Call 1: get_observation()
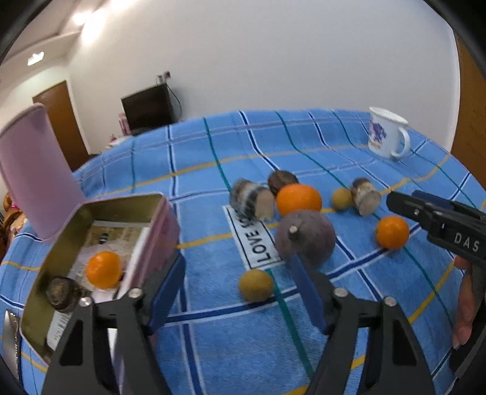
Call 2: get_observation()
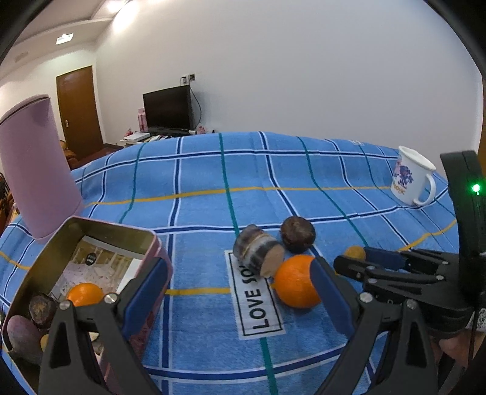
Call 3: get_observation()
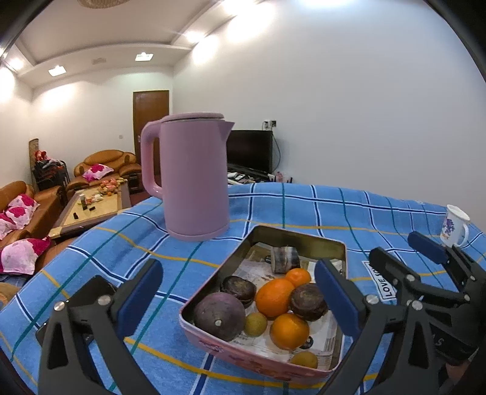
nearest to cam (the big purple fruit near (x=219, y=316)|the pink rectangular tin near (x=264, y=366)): the pink rectangular tin
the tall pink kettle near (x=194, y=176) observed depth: 11.8 inches
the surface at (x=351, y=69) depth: 38.2 inches
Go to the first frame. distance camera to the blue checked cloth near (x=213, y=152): 12.7 inches
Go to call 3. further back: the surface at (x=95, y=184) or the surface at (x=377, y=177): the surface at (x=95, y=184)
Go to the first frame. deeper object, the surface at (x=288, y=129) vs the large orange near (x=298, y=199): the surface at (x=288, y=129)
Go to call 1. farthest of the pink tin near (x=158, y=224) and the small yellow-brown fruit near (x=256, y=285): the pink tin
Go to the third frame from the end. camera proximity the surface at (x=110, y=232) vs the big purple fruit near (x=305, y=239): the big purple fruit near (x=305, y=239)
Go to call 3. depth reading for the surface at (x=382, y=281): 8.2 inches
